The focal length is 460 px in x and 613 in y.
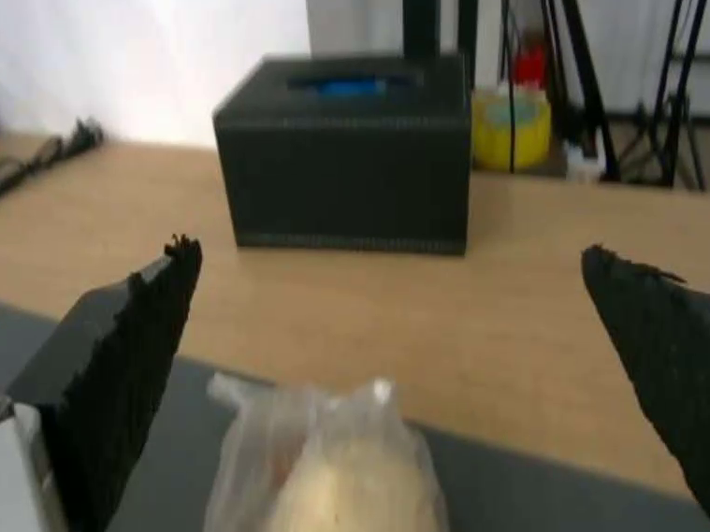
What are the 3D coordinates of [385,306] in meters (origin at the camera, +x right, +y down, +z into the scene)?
(0.023, 0.022, 0.338)

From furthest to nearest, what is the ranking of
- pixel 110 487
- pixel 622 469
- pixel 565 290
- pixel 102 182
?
pixel 102 182
pixel 565 290
pixel 622 469
pixel 110 487

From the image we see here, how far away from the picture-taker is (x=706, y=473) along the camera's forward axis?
3.27 inches

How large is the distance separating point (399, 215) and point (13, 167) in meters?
0.479

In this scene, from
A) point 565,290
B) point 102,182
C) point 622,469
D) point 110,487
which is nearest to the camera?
point 110,487

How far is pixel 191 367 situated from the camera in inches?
12.24

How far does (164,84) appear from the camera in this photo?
583 millimetres

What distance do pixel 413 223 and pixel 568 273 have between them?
0.398ft

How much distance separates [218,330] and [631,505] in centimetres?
26.8

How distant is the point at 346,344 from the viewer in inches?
12.41

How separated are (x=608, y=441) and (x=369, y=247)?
0.661ft

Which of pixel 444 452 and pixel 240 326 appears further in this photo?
pixel 240 326

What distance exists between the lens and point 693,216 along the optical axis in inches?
14.97

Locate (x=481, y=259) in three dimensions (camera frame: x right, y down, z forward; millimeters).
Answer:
(101, -4, 364)

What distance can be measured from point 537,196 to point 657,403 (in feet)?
1.131

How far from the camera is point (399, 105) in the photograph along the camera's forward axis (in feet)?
1.183

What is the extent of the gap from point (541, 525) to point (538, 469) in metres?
0.024

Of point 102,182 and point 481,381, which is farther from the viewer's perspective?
point 102,182

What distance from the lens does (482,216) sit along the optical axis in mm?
402

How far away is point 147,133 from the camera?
2.042ft

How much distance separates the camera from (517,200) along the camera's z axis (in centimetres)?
41.6

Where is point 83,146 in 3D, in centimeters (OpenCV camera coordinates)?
(-35.2, -11.7, 57.9)

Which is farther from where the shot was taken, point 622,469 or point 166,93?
point 166,93
